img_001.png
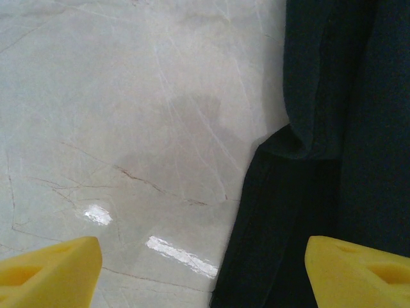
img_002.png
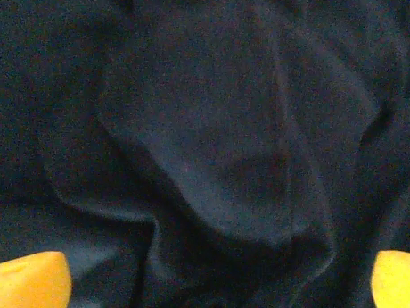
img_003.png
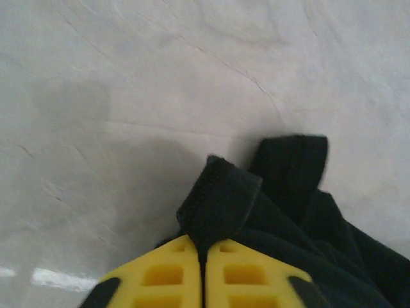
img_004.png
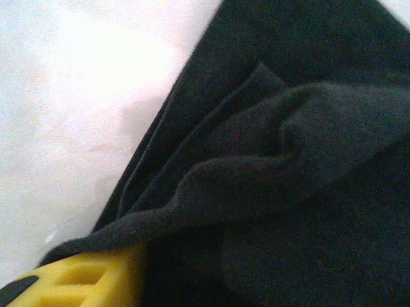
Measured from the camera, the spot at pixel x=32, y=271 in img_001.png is 7.0 centimetres away.
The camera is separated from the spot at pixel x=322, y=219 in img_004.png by 8.2 centimetres.
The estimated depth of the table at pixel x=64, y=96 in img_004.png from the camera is 9.3 centimetres.
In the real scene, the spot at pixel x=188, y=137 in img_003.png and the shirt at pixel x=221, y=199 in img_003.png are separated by 6.9 centimetres, point to point.
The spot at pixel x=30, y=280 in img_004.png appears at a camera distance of 6.1 centimetres.
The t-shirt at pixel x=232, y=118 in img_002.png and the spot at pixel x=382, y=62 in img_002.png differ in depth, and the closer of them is the t-shirt at pixel x=232, y=118 in img_002.png.
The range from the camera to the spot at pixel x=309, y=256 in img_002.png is 16.8 centimetres.
